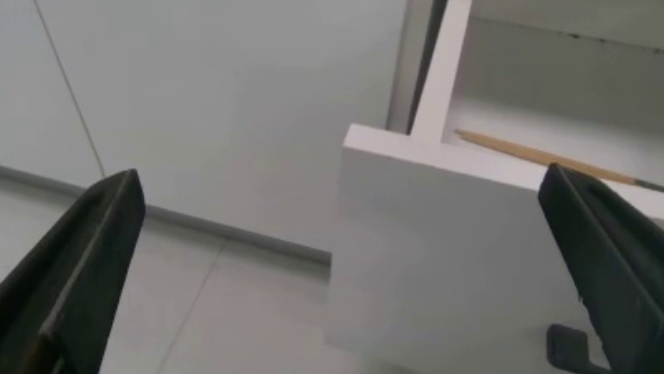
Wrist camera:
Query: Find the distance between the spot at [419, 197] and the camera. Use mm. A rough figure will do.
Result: 273 mm.
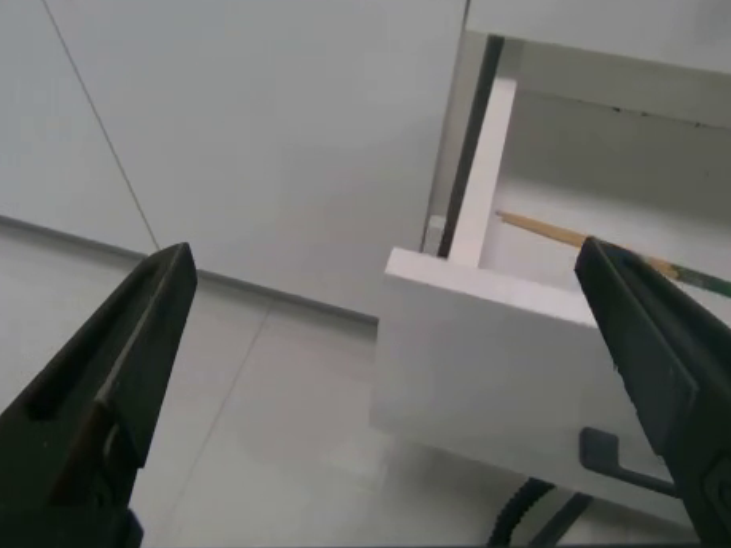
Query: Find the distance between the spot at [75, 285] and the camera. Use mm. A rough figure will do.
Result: 854 mm.
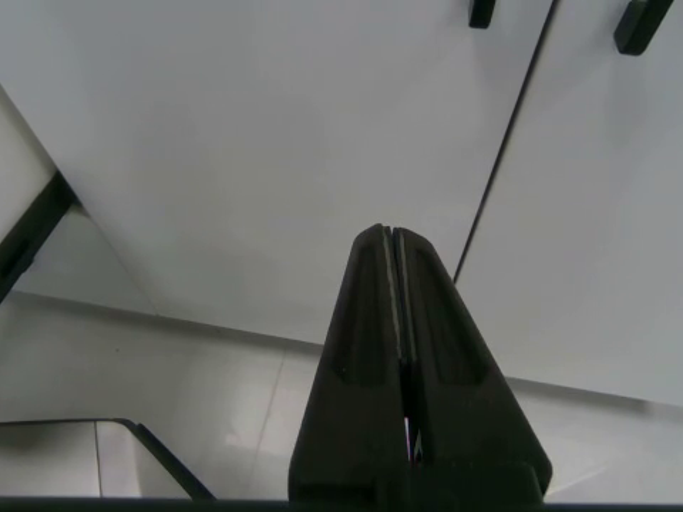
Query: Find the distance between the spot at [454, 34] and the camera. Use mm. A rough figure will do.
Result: 250 mm.
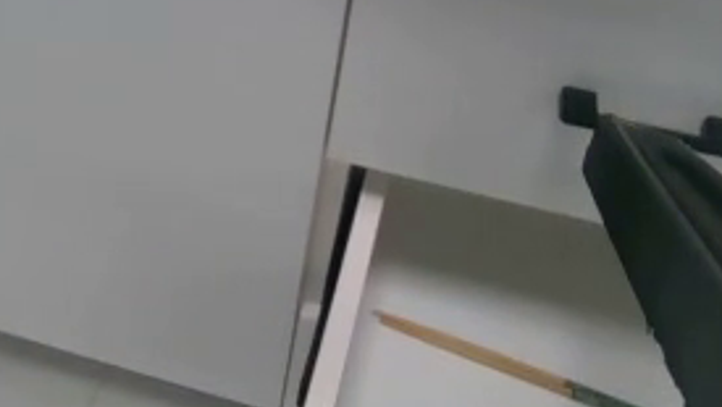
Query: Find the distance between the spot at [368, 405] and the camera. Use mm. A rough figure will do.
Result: 697 mm.
